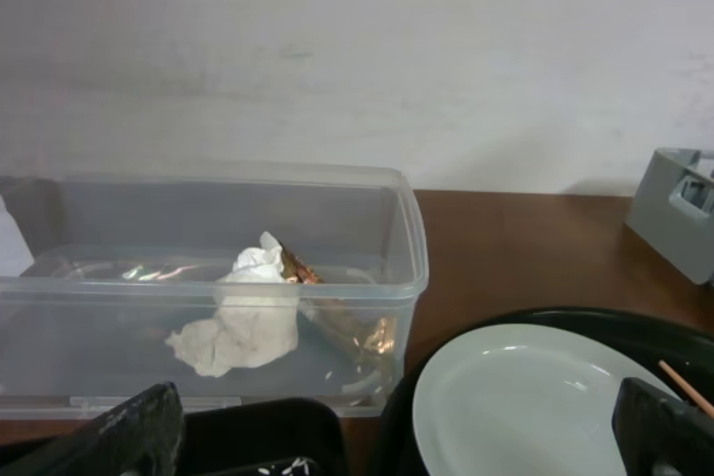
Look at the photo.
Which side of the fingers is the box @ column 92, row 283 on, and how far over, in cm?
Left by 16.0 cm.
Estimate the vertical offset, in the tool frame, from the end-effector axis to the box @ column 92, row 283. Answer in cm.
Down by 4.4 cm.
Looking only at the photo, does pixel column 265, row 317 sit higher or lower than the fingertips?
Higher.
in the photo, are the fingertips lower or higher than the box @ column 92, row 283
Lower.
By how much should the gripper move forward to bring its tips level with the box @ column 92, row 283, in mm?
About 125 mm.
